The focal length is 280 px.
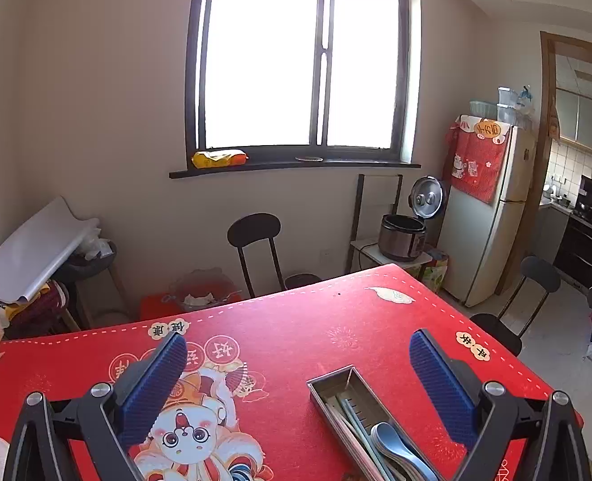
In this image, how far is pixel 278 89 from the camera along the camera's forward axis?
129.6 centimetres

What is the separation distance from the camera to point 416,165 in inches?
68.62

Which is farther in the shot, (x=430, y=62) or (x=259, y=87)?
(x=430, y=62)

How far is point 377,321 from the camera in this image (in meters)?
0.631

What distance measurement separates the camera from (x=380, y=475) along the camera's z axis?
284 mm

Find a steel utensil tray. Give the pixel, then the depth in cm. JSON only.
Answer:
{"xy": [336, 392], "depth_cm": 44.5}

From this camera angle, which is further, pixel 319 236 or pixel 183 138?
pixel 319 236

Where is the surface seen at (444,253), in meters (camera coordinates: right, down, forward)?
(1.156, 0.089, 1.933)

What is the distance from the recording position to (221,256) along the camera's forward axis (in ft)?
4.511

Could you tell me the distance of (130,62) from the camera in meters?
0.832

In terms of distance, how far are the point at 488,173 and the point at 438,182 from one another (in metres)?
0.439

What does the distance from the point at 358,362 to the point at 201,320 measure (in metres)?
0.364

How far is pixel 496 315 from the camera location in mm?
1715

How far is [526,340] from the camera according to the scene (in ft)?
4.720

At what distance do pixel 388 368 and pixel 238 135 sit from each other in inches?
48.82

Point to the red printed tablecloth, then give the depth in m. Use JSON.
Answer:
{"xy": [298, 339], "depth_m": 0.571}

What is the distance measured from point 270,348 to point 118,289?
95.8 cm

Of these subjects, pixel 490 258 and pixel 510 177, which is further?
pixel 490 258

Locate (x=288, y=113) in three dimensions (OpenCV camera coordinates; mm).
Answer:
(-42, -683, 1383)
